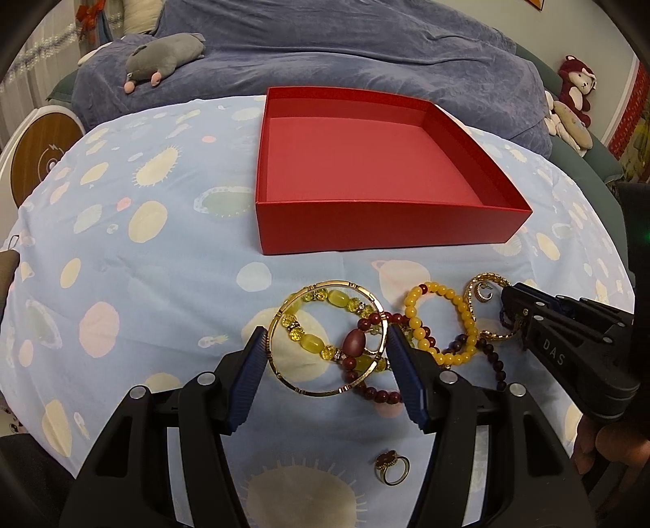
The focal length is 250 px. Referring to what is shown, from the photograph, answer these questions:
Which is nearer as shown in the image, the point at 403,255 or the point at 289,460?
the point at 289,460

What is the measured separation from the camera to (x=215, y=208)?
0.644 feet

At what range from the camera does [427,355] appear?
0.281 ft

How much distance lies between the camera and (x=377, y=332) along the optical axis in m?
0.153

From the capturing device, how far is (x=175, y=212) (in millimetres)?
191

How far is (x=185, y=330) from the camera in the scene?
0.139 metres

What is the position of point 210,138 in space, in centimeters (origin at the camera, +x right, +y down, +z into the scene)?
(-14.4, -15.8, 26.3)

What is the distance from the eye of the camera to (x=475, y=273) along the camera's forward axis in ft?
0.612

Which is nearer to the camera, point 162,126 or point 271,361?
point 271,361

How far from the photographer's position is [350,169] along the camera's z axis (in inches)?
9.57

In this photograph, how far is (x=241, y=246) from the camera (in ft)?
0.586

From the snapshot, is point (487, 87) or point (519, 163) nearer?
point (519, 163)

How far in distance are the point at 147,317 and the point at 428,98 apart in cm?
99.0

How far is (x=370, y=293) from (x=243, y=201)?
13.0cm

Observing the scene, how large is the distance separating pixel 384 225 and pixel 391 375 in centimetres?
9.9

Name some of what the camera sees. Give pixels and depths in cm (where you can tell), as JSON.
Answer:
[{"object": "pale blue cloth", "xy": [134, 260], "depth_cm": 16.0}, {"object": "open red box", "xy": [366, 232], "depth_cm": 16.9}, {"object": "gold bangle", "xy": [325, 337]}, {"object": "ring", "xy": [392, 467]}]

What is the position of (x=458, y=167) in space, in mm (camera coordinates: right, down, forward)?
(173, -125, 277)

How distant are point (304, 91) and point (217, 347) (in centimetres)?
31.9
